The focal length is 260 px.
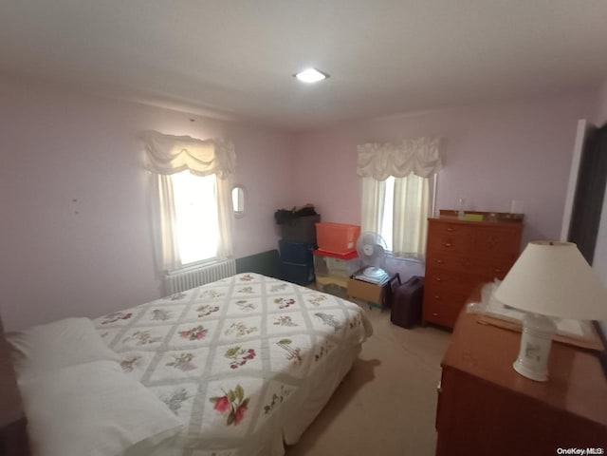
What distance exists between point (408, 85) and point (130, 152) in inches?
98.7

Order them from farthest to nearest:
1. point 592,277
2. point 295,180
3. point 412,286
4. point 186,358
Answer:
point 295,180
point 412,286
point 186,358
point 592,277

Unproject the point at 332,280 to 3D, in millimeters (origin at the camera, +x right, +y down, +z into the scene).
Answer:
(396, 721, 3602)

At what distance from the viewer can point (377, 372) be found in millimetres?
2184

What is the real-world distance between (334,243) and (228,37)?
2.65 m

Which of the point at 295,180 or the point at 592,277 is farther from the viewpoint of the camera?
the point at 295,180

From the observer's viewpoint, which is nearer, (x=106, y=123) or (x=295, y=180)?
(x=106, y=123)

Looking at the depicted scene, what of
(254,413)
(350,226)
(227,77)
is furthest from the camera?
(350,226)

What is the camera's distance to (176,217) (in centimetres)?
281

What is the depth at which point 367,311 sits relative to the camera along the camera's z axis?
3.24 meters

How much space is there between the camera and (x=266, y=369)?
4.63ft

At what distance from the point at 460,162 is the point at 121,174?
11.0 ft

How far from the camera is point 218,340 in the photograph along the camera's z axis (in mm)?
1667

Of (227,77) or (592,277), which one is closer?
(592,277)

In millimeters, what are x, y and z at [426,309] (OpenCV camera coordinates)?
(1307, 863, 2797)

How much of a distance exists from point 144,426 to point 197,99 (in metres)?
2.38

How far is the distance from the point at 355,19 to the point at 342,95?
111 centimetres

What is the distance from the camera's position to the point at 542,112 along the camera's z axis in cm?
238

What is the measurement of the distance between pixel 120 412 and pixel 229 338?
73 centimetres

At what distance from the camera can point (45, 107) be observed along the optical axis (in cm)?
200

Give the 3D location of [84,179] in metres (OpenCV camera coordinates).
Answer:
(-1.84, -0.41, 2.21)

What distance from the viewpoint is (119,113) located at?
2359mm

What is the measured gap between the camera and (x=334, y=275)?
367 centimetres
